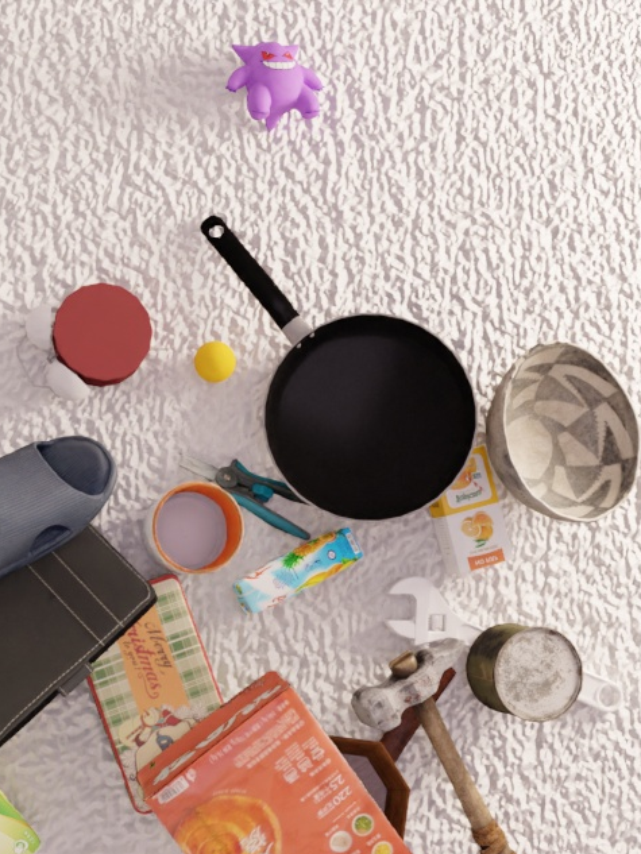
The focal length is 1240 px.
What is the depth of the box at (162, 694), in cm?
115.5
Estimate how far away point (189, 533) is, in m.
1.10
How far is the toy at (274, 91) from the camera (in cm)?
121.5
